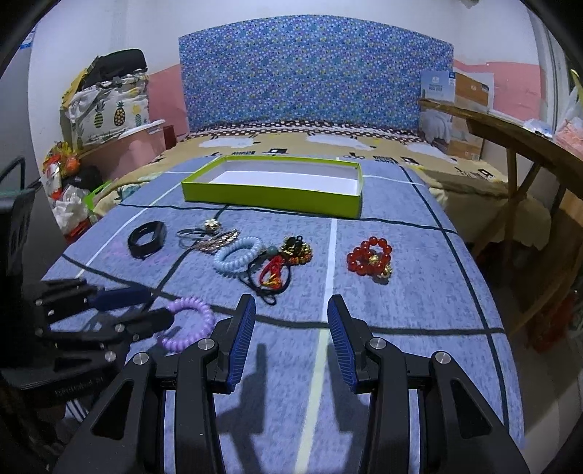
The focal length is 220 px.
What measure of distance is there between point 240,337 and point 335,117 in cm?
155.4

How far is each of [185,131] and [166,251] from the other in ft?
5.250

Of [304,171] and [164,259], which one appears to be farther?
[304,171]

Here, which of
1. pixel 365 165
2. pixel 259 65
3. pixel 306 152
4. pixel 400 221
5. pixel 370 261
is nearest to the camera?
pixel 370 261

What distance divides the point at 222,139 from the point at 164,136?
49.3 cm

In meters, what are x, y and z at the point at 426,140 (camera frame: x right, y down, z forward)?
(0.902, -0.685, 1.158)

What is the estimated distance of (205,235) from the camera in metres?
0.264

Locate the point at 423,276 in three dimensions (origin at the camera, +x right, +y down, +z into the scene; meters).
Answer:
(0.135, 0.032, 0.197)

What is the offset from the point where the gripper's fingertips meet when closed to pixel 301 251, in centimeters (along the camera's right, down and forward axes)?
(1.0, -3.0, 8.9)

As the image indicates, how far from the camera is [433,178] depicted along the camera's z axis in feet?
1.995

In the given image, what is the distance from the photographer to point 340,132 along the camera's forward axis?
1.196 meters

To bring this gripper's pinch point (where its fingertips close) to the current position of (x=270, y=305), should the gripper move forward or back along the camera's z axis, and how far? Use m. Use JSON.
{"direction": "forward", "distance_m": 0.050}

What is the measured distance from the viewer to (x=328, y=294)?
187mm

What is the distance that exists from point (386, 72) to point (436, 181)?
1.068 meters

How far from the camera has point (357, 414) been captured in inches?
4.14

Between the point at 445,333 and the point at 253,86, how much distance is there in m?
1.611

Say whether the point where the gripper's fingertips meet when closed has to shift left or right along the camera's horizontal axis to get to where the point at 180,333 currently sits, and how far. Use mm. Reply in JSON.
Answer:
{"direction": "left", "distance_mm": 88}

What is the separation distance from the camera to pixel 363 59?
40.43 inches

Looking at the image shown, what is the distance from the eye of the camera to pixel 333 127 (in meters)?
1.272

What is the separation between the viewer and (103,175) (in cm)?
90.4

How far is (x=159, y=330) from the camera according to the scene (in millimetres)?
139

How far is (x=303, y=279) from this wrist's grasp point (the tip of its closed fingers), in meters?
0.075

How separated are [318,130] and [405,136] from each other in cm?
59.3

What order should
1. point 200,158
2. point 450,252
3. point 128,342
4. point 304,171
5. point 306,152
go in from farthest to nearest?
point 306,152 → point 200,158 → point 304,171 → point 450,252 → point 128,342

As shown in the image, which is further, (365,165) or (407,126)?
(407,126)

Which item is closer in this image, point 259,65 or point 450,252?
point 450,252

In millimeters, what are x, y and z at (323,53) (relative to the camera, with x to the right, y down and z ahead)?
(218, -1231, 1037)
